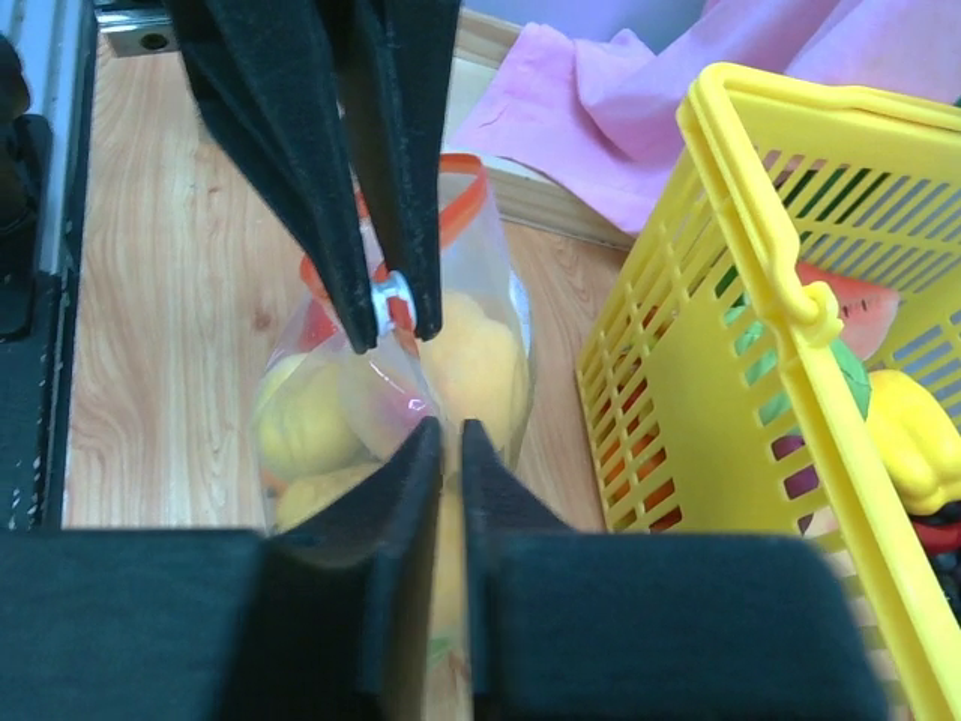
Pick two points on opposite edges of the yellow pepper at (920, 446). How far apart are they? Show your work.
Actual span ≈ 8.6 cm
Edges: (882, 370), (948, 502)
Span in the image = √((948 - 882)² + (502 - 370)²) = 148 px
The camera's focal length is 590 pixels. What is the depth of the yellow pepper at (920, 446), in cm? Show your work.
Depth = focal length · actual span / span in the image = 590 · 8.6 / 148 = 34.3 cm
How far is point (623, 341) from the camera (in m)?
0.37
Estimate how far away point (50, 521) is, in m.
0.32
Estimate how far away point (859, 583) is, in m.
0.19
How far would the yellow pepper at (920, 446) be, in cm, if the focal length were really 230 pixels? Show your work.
Depth = focal length · actual span / span in the image = 230 · 8.6 / 148 = 13.4 cm
